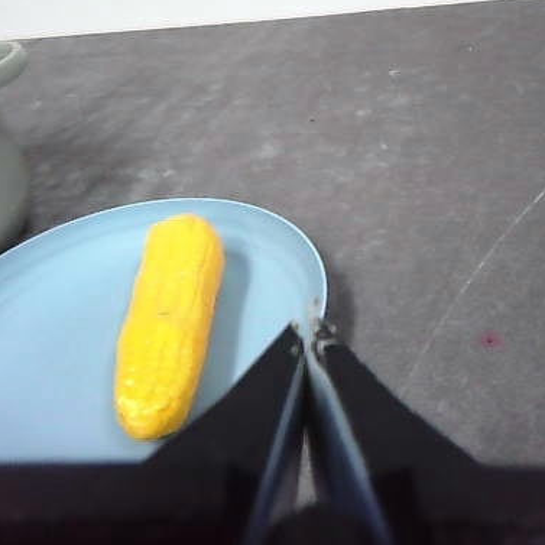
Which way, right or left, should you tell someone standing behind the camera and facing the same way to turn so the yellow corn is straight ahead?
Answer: left
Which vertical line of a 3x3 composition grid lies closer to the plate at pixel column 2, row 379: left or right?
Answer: left
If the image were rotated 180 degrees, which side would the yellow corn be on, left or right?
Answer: right
